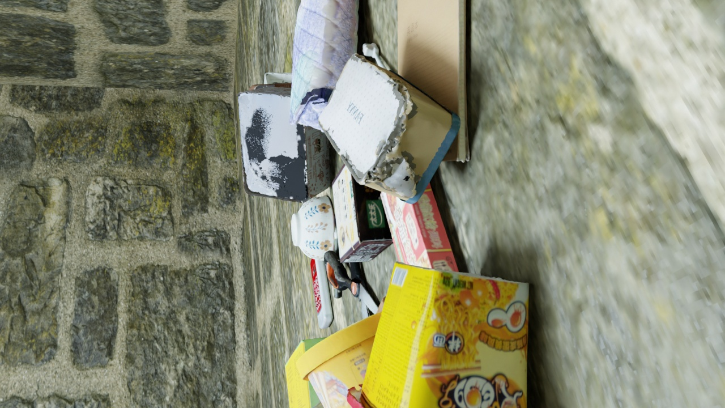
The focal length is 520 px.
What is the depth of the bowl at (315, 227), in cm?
90.6
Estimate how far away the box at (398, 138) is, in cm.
47.9
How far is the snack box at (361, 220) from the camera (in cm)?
63.7
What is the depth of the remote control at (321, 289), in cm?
93.9
